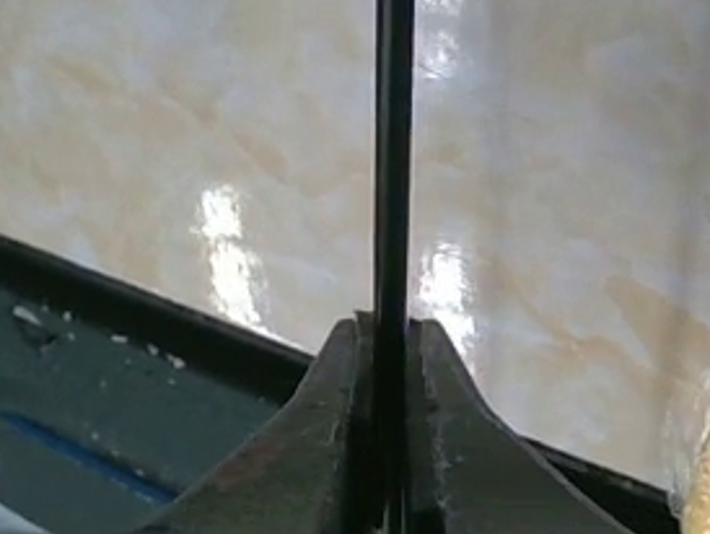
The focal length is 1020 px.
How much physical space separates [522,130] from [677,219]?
1.35 inches

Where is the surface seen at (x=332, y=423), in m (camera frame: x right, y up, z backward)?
(-0.002, -0.015, -0.102)

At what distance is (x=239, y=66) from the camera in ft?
0.759

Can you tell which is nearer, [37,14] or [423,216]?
[423,216]

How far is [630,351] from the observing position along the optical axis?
209 millimetres

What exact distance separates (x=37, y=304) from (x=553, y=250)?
191mm

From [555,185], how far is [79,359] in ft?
0.631

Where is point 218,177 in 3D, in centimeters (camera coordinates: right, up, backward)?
(-3.3, 2.3, -25.5)

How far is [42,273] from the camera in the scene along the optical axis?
0.332 meters

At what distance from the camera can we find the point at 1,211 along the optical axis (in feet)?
1.053

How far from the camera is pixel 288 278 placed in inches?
10.20

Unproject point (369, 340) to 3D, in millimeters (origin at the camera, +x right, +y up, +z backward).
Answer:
(2, -9, -131)

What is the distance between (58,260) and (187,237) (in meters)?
0.067

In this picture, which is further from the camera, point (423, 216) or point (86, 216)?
point (86, 216)

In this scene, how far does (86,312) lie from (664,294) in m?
0.191

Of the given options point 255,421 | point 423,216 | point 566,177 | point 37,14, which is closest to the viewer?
point 566,177

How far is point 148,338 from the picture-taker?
309mm

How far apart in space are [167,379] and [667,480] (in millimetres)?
155

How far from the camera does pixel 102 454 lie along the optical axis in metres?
0.359

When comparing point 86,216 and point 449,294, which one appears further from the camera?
point 86,216

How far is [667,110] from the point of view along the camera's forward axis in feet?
0.579

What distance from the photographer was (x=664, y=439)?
0.215m

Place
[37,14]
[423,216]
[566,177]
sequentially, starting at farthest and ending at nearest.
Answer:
[37,14], [423,216], [566,177]
